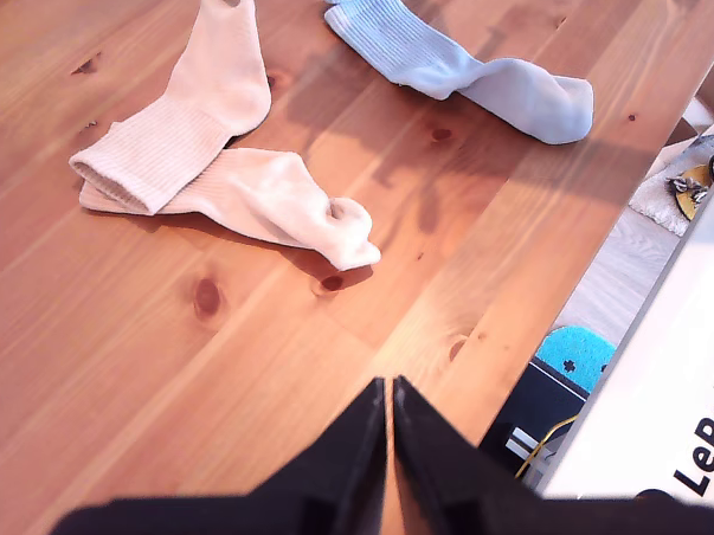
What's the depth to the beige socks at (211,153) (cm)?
Its depth is about 39.8 centimetres.
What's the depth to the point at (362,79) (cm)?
Its depth is about 45.0 centimetres.
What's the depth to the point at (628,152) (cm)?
Its depth is about 43.6 centimetres.
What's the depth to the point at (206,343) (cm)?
Its depth is about 35.3 centimetres.
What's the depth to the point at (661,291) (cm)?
Its depth is about 37.7 centimetres.
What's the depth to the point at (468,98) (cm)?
Its depth is about 44.9 centimetres.
